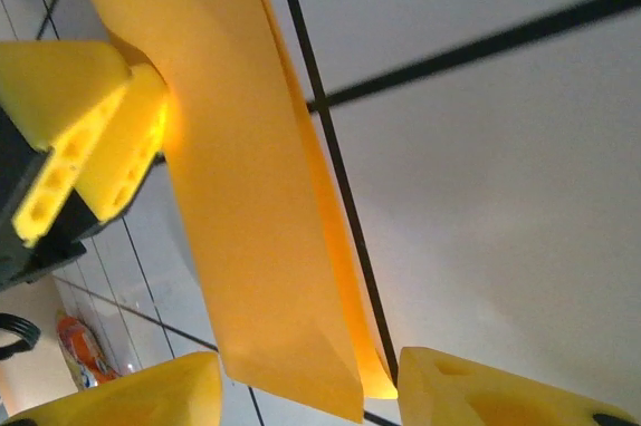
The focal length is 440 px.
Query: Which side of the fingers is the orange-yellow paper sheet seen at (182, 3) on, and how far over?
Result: It's 4.0 cm left.
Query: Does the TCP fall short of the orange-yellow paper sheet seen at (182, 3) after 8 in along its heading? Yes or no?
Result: No.
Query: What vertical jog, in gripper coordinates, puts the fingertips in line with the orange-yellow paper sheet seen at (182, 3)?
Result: Move the gripper 6.9 cm up.
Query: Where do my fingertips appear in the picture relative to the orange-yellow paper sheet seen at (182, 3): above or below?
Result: In the picture, the fingertips are below the orange-yellow paper sheet seen at (182, 3).
